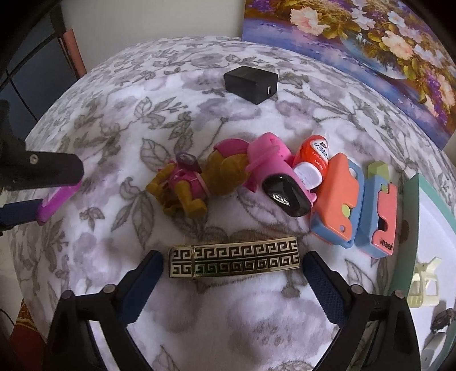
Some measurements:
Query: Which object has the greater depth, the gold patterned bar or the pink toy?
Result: the gold patterned bar
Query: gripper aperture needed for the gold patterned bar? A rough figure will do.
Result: about 2 cm
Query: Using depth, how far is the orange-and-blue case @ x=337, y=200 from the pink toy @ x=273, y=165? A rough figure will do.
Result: about 6 cm
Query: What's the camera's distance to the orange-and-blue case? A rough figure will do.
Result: about 11 cm
